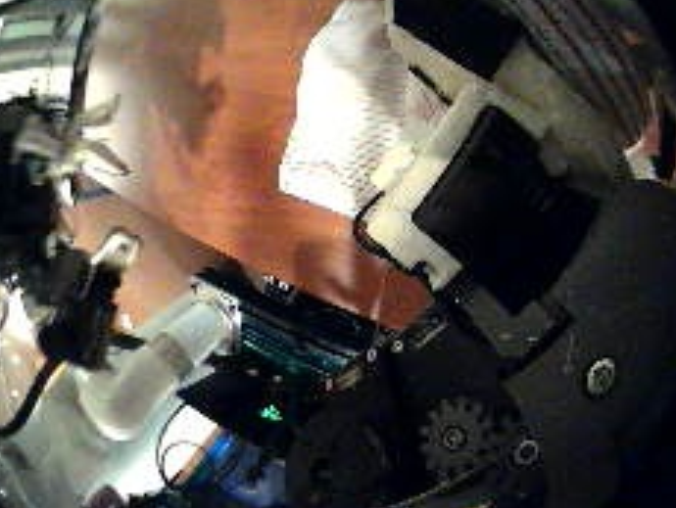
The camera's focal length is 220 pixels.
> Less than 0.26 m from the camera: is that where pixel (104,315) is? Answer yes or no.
yes
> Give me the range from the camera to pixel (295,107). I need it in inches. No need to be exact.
Close to 7 in.
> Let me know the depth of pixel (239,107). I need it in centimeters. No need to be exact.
About 19 cm from the camera.
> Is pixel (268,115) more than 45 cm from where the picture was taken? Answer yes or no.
no
